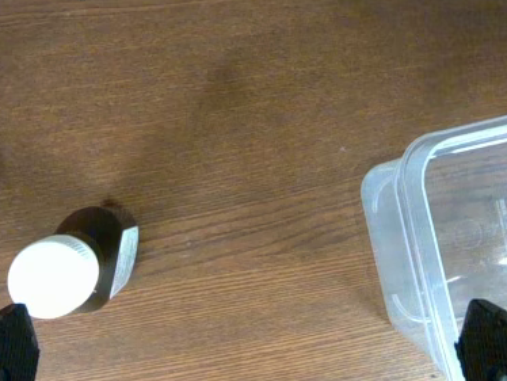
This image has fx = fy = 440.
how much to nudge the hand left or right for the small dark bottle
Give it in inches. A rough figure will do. 3 inches to the left
